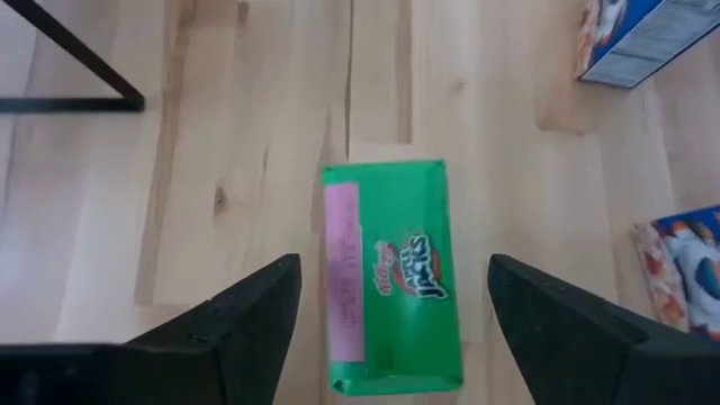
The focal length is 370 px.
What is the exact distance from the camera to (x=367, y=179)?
0.119 meters

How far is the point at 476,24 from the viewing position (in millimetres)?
272

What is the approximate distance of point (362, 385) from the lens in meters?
0.105

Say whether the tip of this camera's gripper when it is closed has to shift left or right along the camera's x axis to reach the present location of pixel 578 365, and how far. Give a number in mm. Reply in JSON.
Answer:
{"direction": "right", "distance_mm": 31}

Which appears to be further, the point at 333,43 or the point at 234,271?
the point at 333,43

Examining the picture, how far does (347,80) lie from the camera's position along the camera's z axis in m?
0.260

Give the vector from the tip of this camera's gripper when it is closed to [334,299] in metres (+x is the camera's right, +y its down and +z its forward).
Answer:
(-0.019, 0.010, 0.001)

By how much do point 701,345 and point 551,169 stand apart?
0.690 ft

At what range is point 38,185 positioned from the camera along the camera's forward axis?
241 mm

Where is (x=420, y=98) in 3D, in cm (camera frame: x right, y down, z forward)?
(4.0, -7.6, 25.8)

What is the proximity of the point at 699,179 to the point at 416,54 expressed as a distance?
0.701 feet

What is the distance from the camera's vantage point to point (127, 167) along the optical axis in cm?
24.4

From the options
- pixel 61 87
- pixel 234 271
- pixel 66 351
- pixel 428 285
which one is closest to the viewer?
pixel 66 351

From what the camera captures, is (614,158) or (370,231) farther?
(614,158)

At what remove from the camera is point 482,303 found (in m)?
0.229

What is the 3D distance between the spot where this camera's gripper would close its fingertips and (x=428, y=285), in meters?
0.011

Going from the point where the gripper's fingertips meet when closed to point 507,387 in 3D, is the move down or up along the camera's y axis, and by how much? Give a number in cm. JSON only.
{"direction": "down", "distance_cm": 9.1}

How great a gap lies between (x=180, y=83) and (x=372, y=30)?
14.4 centimetres

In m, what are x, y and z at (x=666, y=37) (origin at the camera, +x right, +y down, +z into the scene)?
(0.176, -0.098, 0.209)

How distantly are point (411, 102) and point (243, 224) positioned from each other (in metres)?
0.142

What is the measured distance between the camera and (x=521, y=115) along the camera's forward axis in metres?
0.257

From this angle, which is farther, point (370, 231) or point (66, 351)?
point (370, 231)

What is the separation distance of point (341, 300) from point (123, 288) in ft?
0.618

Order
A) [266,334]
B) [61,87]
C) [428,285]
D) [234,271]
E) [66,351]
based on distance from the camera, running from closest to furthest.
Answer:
[66,351], [266,334], [428,285], [234,271], [61,87]

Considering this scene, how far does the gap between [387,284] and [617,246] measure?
0.204 meters

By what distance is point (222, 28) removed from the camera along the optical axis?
267 mm

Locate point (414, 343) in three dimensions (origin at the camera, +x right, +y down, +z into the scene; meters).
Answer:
(0.015, 0.040, 0.106)
